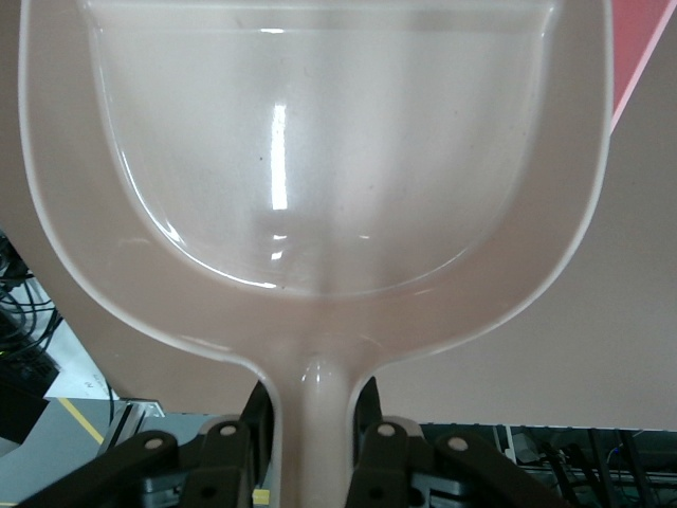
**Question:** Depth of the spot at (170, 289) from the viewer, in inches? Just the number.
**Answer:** 6.7

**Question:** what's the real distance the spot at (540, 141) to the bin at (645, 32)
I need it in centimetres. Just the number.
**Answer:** 9.7

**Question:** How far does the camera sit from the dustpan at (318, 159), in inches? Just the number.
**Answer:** 7.7

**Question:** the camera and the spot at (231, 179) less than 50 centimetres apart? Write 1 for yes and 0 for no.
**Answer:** 1

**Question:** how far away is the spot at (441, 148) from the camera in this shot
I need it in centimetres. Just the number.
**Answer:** 19.6

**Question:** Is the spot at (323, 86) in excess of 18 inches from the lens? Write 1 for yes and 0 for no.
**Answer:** 0

